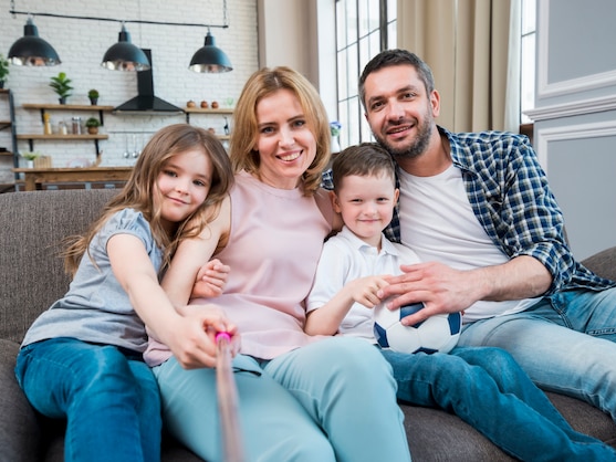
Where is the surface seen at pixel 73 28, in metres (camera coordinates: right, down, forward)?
(-2.79, -2.42, 6.79)

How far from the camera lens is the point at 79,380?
3.05ft

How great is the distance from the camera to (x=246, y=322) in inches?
45.8

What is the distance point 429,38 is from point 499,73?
837 mm

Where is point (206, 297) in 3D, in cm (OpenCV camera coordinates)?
(-21, 14, 119)

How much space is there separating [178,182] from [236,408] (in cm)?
86

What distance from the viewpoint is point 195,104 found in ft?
23.6

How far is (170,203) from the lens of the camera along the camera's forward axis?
1.23 m

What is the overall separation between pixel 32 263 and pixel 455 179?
43.4 inches

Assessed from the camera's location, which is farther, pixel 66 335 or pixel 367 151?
pixel 367 151

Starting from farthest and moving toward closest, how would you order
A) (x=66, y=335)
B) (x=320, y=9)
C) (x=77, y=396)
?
(x=320, y=9), (x=66, y=335), (x=77, y=396)

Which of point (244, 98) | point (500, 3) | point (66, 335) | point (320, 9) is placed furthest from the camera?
point (320, 9)

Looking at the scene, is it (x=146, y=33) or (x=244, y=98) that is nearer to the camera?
(x=244, y=98)

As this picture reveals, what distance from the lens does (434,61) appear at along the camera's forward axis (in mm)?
4086

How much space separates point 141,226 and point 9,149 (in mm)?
6584

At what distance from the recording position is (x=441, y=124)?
4065 mm

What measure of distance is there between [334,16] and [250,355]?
611 centimetres

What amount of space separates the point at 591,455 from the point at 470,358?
28 cm

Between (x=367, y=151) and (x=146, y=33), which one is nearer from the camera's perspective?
(x=367, y=151)

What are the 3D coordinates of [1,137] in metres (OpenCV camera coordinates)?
(-3.65, -1.11, 6.80)

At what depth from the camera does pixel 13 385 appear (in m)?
1.08

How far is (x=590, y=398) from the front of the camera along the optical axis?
3.68 ft

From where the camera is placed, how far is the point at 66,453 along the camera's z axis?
0.83 m
